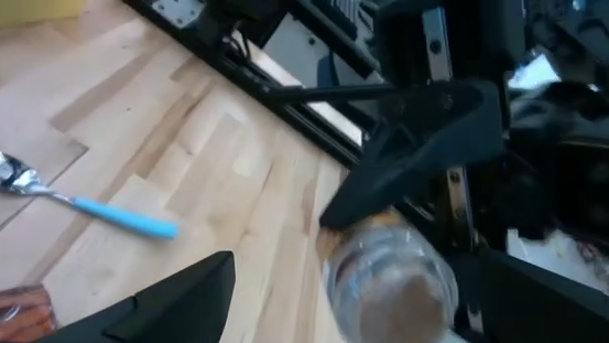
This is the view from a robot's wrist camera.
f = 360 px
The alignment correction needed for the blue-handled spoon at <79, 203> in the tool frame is 0.222m to the left and 0.050m down.
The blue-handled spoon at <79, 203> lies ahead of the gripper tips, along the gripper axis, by 0.189m.
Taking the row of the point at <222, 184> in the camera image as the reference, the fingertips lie below it.
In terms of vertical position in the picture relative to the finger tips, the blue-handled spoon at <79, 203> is further up.
